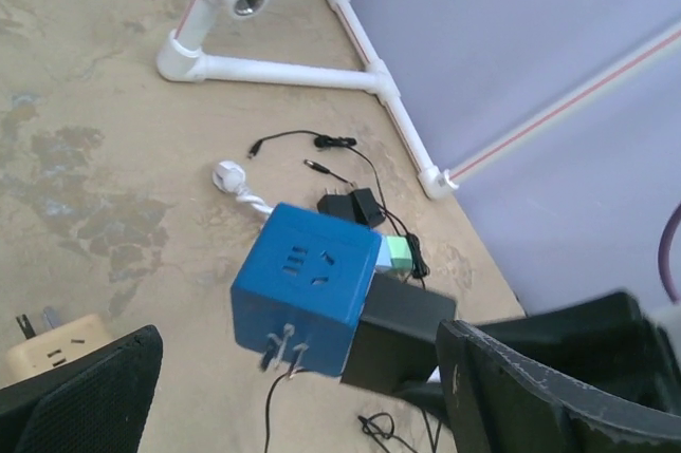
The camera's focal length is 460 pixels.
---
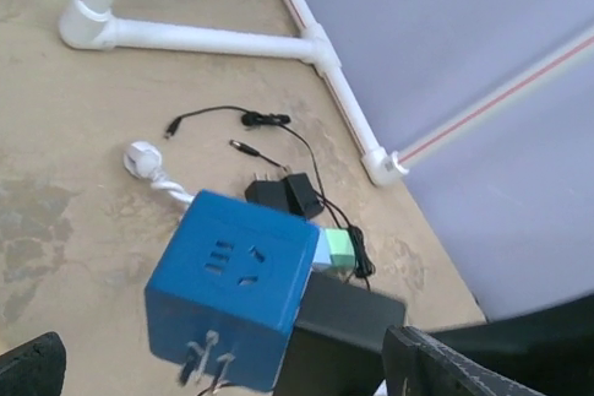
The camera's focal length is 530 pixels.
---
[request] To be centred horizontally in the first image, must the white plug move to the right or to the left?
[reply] right
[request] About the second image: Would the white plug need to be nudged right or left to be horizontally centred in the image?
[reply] right
